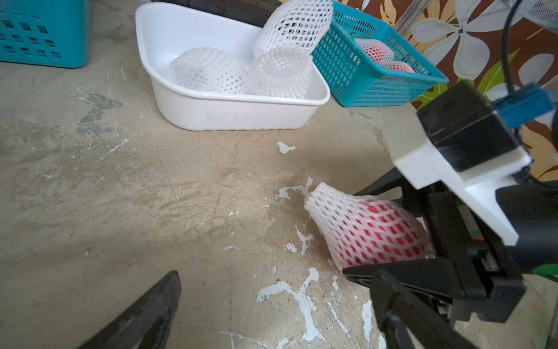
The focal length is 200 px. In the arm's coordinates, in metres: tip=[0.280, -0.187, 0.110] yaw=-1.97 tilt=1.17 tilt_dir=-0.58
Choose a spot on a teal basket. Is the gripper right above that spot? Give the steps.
Teal basket: pixel (363, 84)
Spot straight below the gripper: (233, 306)
Offset right in the picture ≈ 0.183 m
Offset up in the picture ≈ 0.330 m
Picture right, in the arm's axes = (cos(yaw), sin(yaw)) = (cos(-1.97), sin(-1.97)) = (-0.389, -0.921)
Picture up, in the arm's axes = (-sin(yaw), cos(yaw)) = (0.921, -0.389)
Move = offset right × picture right + offset up × picture up = 0.183 × (-0.389, -0.921) + 0.330 × (0.921, -0.389) = (0.233, -0.297) m
New position = tip + move = (0.280, -0.187) + (0.233, -0.297) = (0.513, -0.484) m
Length of the move = √(0.233² + (-0.297)²) = 0.377 m
Lined up (within 0.02 m)? 0.377 ≥ 0.02, so no
